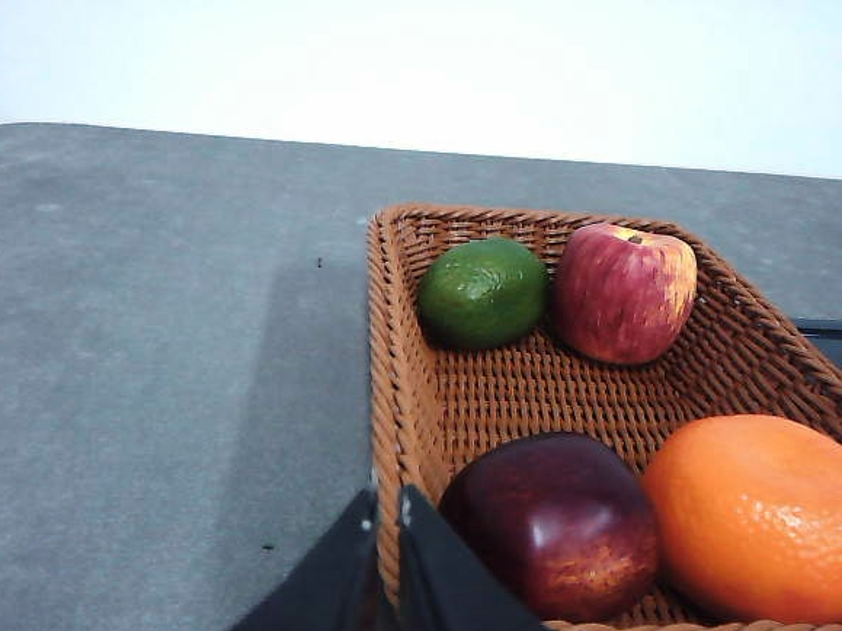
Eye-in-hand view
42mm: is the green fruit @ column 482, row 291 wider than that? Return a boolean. True
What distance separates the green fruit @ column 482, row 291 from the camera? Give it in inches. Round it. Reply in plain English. The green fruit @ column 482, row 291 has a depth from the camera of 13in.
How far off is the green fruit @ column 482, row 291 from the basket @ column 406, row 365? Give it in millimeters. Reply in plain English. The distance separating the basket @ column 406, row 365 and the green fruit @ column 482, row 291 is roughly 94mm.
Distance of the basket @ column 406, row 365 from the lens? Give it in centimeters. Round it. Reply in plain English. The estimated depth of the basket @ column 406, row 365 from the camera is 26cm.
